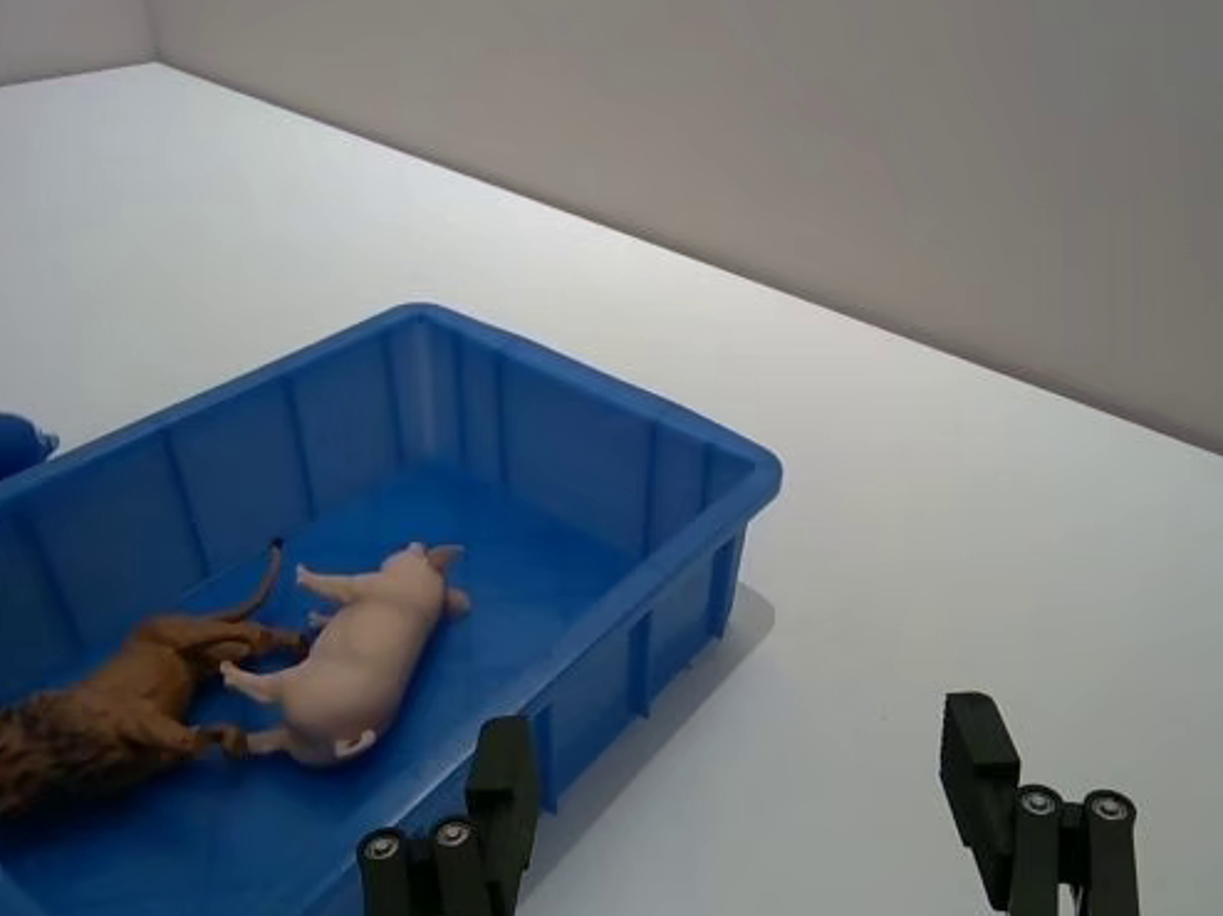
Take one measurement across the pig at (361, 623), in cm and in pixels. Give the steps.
True span: about 8.6 cm
Edges: (263, 753), (422, 544)
Span in pixels = sqrt((422 - 263)^2 + (753 - 544)^2) = 263 px
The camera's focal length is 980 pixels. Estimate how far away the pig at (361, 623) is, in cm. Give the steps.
Distance from the camera = focal length * true span / span in pixels = 980 * 8.6 / 263 = 32.0 cm
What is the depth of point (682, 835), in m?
0.297
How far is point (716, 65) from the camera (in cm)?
56.3
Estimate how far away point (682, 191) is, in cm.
61.9
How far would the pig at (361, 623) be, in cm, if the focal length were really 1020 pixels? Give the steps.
Distance from the camera = focal length * true span / span in pixels = 1020 * 8.6 / 263 = 33.4 cm
